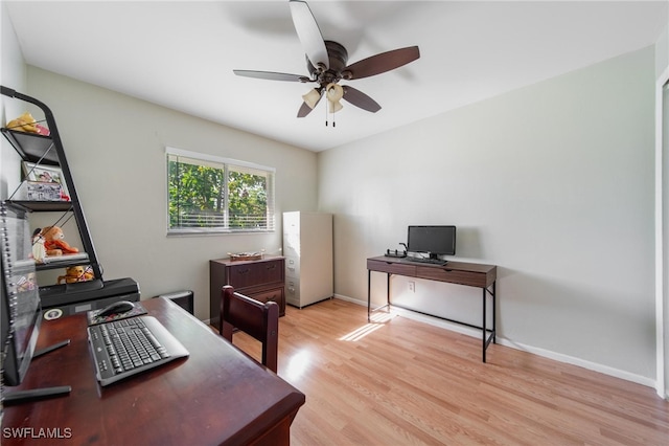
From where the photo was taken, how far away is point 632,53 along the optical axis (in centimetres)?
191

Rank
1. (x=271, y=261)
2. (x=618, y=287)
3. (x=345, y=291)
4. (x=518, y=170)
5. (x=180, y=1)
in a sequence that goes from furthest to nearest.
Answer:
(x=345, y=291) → (x=271, y=261) → (x=518, y=170) → (x=618, y=287) → (x=180, y=1)

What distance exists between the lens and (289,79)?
1797 millimetres

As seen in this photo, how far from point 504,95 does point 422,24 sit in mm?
1404

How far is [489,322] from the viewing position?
257cm

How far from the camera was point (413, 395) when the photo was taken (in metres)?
1.79

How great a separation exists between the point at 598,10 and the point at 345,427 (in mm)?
2922

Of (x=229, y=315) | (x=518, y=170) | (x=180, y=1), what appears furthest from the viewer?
(x=518, y=170)

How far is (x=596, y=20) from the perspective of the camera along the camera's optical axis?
5.25 ft

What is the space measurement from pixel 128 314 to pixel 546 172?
3.22 metres

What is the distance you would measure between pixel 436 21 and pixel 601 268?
2.27m

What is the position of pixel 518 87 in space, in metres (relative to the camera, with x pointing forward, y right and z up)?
(2.40, 1.74, 1.28)

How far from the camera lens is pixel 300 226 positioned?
3.55 metres

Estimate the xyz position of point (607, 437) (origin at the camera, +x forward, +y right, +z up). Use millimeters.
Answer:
(1449, 1562, -1221)

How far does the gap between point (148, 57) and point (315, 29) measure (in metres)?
1.44

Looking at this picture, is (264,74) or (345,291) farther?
(345,291)

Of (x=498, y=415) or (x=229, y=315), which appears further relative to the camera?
(x=498, y=415)

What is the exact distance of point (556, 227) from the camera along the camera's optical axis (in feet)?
7.32

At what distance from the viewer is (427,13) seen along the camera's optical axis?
1.55 m

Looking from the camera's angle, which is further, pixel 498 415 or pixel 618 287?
pixel 618 287

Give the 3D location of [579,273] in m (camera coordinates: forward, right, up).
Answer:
(2.13, 2.06, -0.43)

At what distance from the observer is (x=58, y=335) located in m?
1.05

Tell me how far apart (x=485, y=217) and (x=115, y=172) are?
366 centimetres
